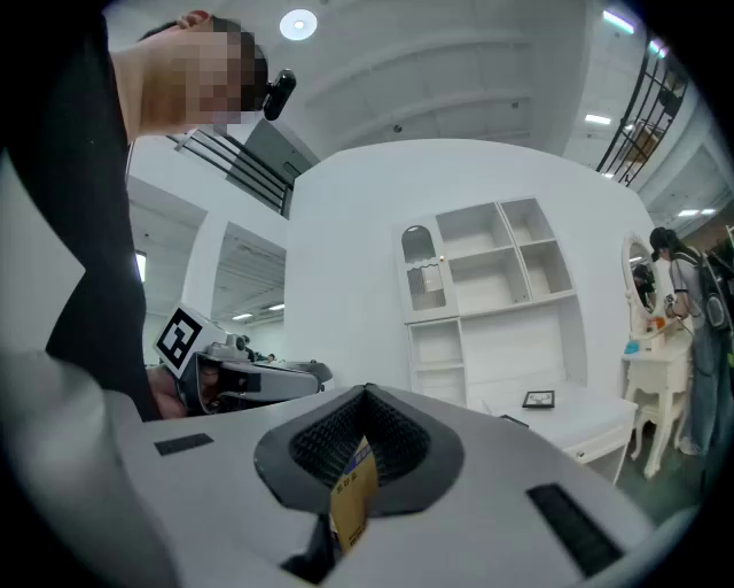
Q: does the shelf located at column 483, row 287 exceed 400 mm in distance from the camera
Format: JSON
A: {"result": true}
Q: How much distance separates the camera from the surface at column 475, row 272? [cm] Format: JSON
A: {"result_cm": 105.3}
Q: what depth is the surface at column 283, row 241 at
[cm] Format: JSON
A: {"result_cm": 198.5}
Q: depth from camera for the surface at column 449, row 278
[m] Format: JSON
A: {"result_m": 0.888}
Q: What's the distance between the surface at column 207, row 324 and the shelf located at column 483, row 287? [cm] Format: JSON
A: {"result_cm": 128.7}
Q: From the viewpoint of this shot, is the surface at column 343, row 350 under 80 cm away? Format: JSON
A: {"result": false}
